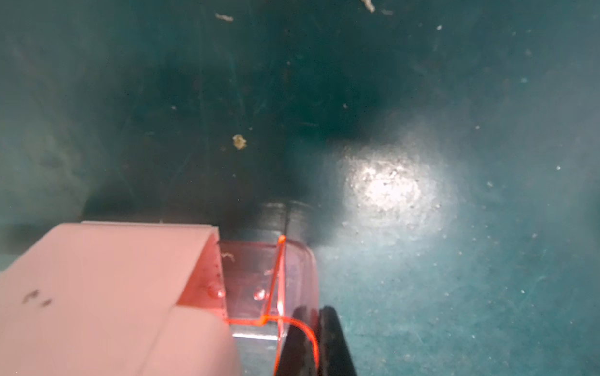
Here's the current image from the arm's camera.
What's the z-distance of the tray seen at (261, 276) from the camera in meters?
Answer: 0.12 metres
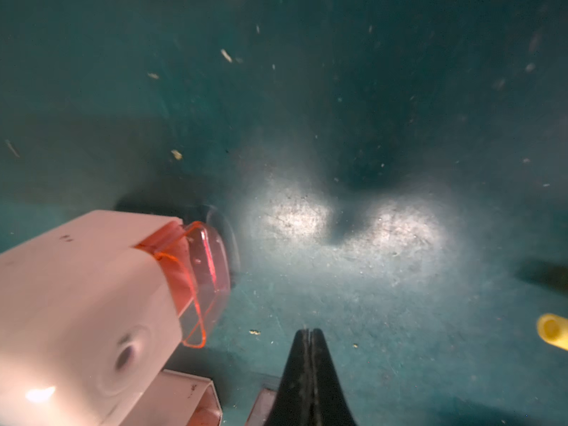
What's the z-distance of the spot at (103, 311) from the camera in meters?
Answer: 0.08 metres
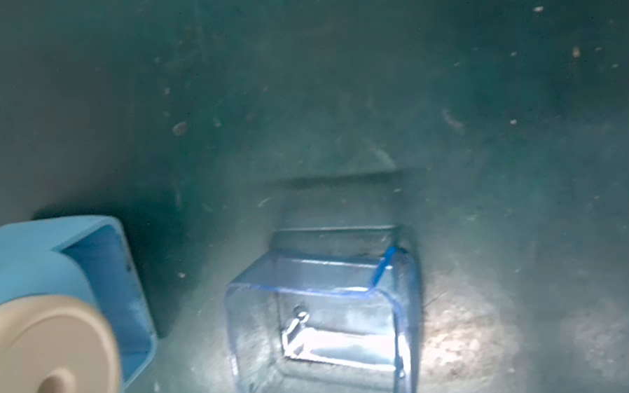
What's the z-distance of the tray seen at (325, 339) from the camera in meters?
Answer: 0.17 metres
